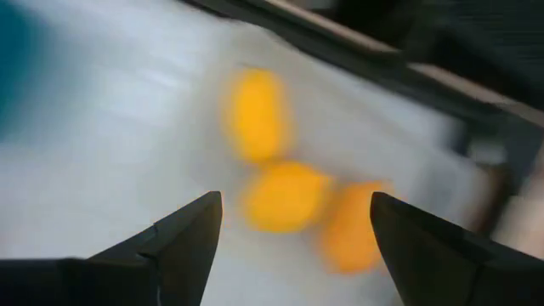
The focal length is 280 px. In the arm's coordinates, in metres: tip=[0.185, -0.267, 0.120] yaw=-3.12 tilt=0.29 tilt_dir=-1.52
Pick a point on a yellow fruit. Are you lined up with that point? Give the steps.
Yellow fruit: at (284, 198)
Spot straight below the gripper: (287, 171)
Gap right in the image ≈ -0.003 m
Gap up in the image ≈ -0.020 m
Image right, in the arm's axes = (cos(yaw), sin(yaw)) = (cos(-3.12), sin(-3.12)) = (-1.000, -0.022)
Image up, in the arm's axes = (-sin(yaw), cos(yaw)) = (0.022, -1.000)
Move = gap right * image right + gap up * image up = -0.003 * (-1.000, -0.022) + (-0.020) * (0.022, -1.000) = (0.003, 0.020) m
Goal = tip + move = (0.185, -0.267) + (0.003, 0.020) = (0.188, -0.247) m
Length of the move = sqrt(0.003^2 + 0.020^2) = 0.02022 m
Lined up (within 0.02 m)? 0.02022 >= 0.02, so no
